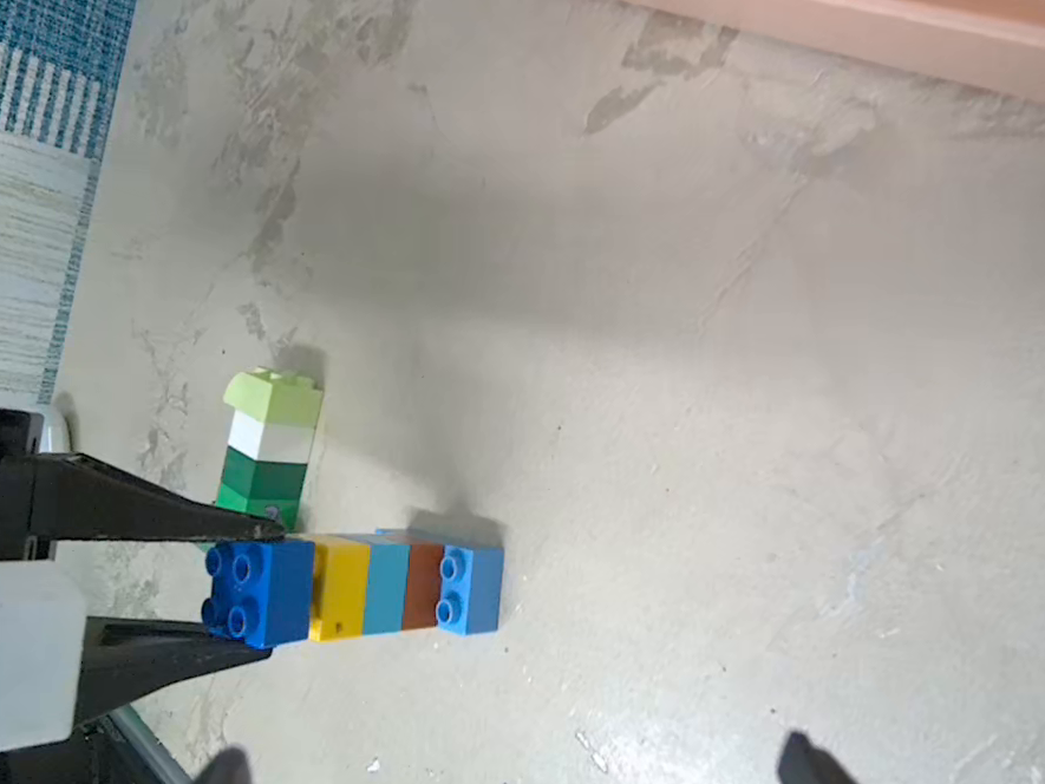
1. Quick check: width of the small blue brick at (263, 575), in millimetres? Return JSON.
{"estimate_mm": 32}
